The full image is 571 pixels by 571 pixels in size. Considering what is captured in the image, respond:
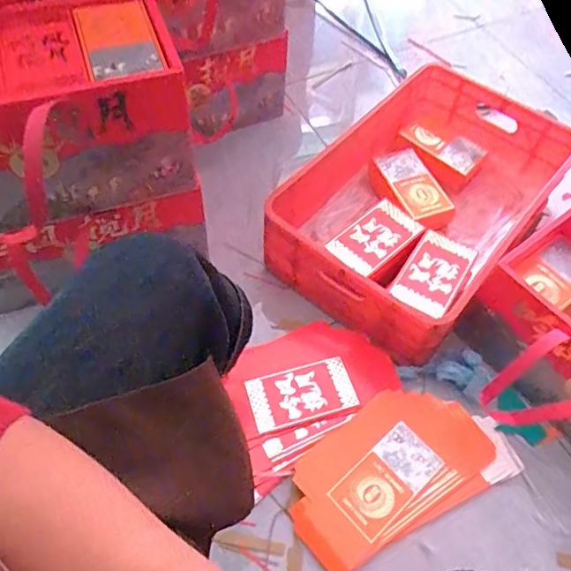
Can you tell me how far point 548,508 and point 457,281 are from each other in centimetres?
35.6

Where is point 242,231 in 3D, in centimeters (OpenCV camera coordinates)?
(-9.3, -11.5, 115.1)

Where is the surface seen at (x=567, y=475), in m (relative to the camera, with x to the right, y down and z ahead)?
(0.428, 0.288, 0.809)

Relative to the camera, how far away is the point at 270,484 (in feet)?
2.474

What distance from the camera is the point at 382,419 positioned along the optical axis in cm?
80.3

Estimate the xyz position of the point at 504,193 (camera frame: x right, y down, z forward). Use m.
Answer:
(0.461, -0.193, 1.130)

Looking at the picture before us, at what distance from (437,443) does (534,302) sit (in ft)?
0.828

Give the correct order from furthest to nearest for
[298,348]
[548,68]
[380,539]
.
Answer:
[548,68], [298,348], [380,539]

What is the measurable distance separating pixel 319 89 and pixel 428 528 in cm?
109.4

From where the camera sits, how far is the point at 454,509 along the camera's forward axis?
74.9 cm

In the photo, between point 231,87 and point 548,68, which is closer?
point 231,87

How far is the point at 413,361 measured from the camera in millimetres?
839

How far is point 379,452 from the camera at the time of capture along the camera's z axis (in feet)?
2.541

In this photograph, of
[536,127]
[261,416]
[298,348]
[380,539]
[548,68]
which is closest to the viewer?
[380,539]

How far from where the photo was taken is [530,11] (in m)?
1.578

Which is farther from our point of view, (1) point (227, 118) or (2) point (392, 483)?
(1) point (227, 118)

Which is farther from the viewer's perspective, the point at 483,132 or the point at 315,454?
the point at 483,132

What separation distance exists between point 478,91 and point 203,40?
58.5 centimetres

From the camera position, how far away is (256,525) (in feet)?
2.410

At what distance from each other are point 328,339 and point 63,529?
2.261 ft

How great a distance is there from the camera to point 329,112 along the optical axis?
1449 mm

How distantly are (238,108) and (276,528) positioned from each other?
0.844 m

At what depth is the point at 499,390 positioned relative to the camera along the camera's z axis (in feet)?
2.485
